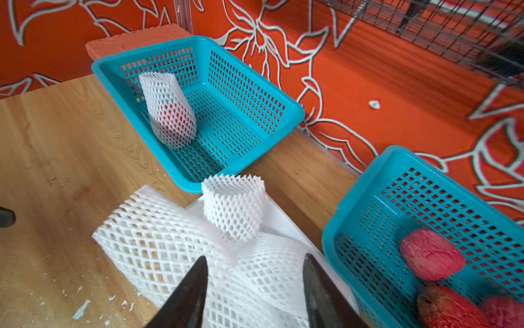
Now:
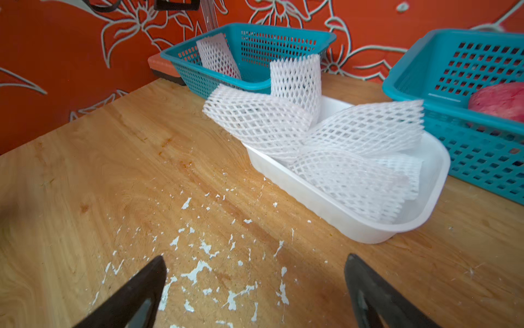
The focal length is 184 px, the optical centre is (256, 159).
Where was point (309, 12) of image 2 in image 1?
[288, 60]
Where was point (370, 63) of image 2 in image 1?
[335, 136]
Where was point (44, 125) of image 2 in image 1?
out of view
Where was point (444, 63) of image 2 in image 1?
[394, 176]
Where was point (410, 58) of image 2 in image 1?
[361, 189]
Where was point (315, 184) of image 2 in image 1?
out of view
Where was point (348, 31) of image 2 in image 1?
[322, 99]
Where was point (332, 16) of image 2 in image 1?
[309, 76]
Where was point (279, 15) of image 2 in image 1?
[258, 46]
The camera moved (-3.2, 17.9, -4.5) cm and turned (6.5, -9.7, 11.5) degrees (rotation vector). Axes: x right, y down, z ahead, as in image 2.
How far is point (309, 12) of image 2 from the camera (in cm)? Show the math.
Match in image 1: (288, 60)
Lens distortion: small, but non-square pixels can throw off triangulation
Estimated depth ≈ 49.7 cm
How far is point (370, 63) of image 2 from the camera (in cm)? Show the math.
Match in image 1: (335, 136)
Lens distortion: small, but non-square pixels can throw off triangulation
Estimated depth ≈ 46.4 cm
